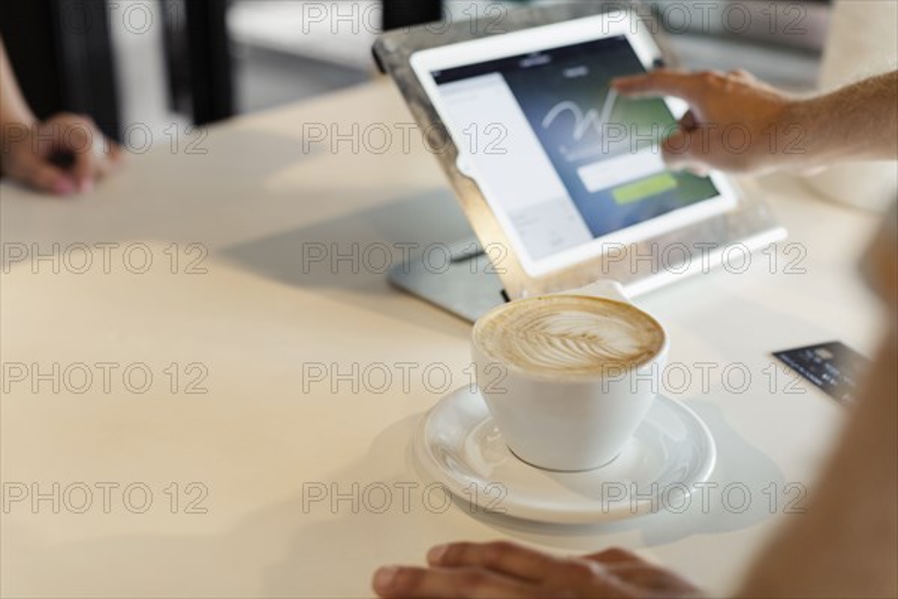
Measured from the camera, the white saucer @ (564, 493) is 88 cm away.
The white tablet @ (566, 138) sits 114 cm from the camera.
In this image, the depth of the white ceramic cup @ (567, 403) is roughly 86 cm.
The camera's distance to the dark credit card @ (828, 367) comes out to 103 cm.
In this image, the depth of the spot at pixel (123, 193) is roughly 128 cm.
